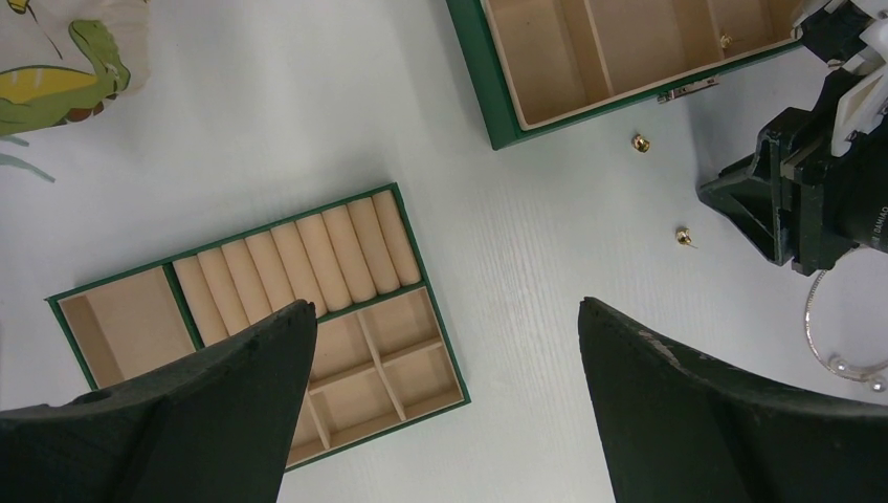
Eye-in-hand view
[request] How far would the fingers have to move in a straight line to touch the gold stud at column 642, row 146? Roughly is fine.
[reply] 24 centimeters
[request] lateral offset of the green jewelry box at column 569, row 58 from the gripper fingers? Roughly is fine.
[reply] 8 centimeters right
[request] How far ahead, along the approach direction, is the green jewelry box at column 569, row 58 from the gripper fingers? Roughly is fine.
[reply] 22 centimeters
